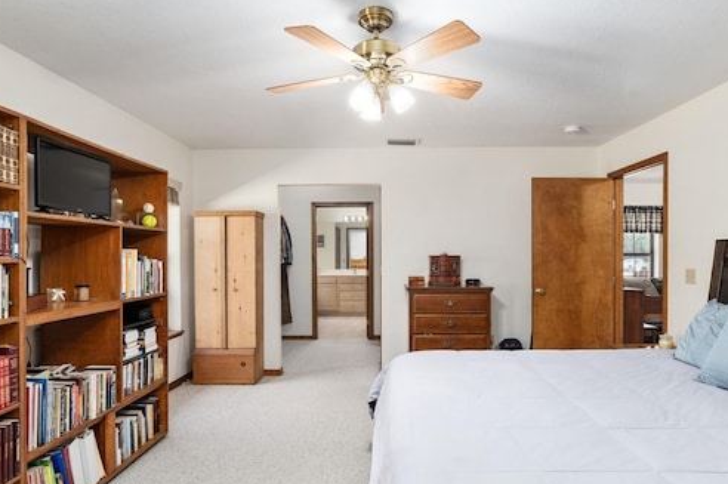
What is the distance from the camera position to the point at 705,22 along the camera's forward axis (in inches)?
84.5

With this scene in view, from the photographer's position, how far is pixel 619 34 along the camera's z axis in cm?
228

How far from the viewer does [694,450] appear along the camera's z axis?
4.44 feet

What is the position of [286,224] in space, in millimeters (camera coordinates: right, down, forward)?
(-1120, -250, 6877)

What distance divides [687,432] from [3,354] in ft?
8.46

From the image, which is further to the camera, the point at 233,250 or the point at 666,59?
the point at 233,250

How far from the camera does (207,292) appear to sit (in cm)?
448

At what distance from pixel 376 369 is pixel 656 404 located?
11.4 feet

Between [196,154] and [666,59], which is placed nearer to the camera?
[666,59]

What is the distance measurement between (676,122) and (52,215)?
402 cm

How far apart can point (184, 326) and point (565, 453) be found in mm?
4035

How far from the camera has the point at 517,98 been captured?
10.7 feet

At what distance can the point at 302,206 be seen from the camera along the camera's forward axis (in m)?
6.87

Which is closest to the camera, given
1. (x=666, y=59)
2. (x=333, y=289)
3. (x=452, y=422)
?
(x=452, y=422)

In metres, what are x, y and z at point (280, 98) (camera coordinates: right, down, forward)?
(-0.57, -0.98, 3.27)

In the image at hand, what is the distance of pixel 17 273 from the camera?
1.98 m

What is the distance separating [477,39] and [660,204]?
22.4 ft

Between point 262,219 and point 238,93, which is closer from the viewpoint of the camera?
point 238,93

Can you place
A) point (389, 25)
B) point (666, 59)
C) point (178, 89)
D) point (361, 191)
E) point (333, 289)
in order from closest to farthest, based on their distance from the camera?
point (389, 25), point (666, 59), point (178, 89), point (361, 191), point (333, 289)

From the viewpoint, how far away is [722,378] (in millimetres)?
1932

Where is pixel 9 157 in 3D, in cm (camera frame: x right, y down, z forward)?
(-144, -34, 198)

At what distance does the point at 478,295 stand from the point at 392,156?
1653mm

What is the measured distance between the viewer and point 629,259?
7556mm
